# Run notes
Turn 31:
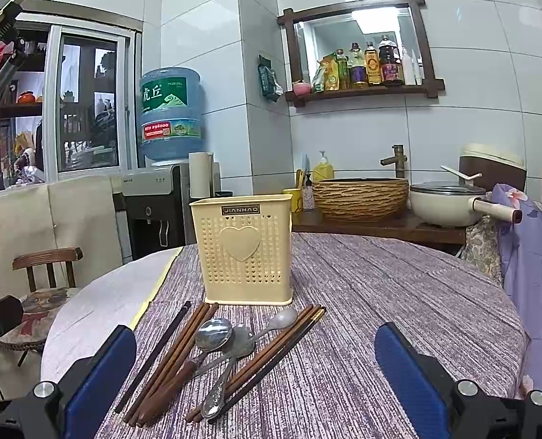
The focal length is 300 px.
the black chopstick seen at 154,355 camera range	29.4 cm
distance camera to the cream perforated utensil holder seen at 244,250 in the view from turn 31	41.1 cm
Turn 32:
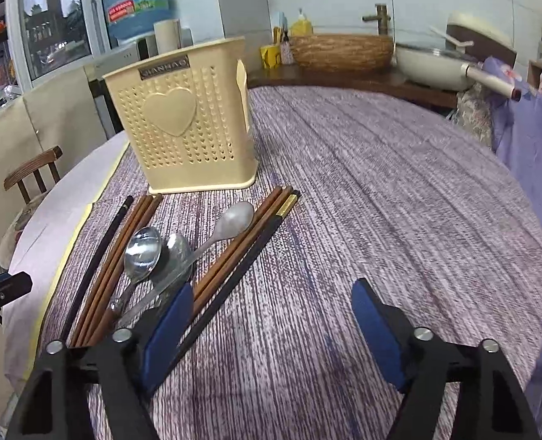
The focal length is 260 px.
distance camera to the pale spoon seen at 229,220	20.9 cm
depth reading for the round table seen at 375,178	26.4 cm
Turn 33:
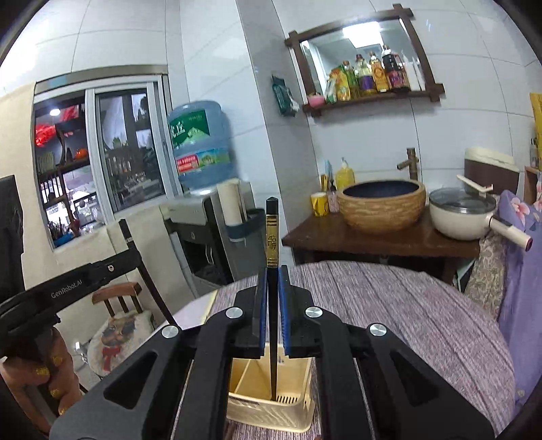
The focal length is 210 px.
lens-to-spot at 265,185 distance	91.6 cm
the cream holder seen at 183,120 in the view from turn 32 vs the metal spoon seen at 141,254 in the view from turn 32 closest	the metal spoon
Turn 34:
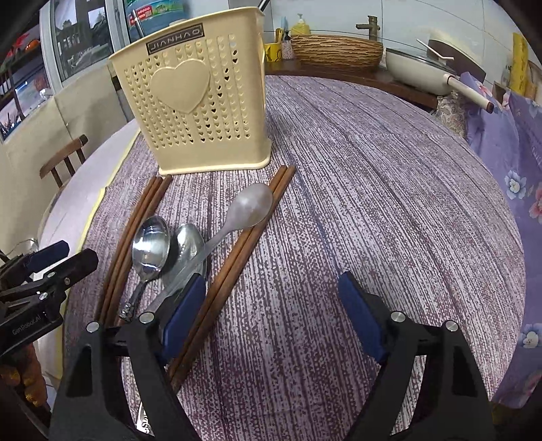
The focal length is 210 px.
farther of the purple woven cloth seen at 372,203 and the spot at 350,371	the purple woven cloth seen at 372,203
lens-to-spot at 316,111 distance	30.0 cm
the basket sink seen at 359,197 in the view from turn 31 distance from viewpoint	96.7 cm
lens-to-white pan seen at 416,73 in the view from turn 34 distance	41.3 cm
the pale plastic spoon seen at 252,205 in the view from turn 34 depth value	14.5 cm
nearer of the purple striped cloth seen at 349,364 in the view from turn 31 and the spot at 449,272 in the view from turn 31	the purple striped cloth seen at 349,364 in the view from turn 31
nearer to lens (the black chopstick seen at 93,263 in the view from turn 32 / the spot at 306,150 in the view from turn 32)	the black chopstick seen at 93,263 in the view from turn 32
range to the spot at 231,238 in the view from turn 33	82.8 cm
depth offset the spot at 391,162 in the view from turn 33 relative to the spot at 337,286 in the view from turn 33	41.5 cm
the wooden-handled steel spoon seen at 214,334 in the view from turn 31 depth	31.2 cm
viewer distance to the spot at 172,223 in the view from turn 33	97.1 cm
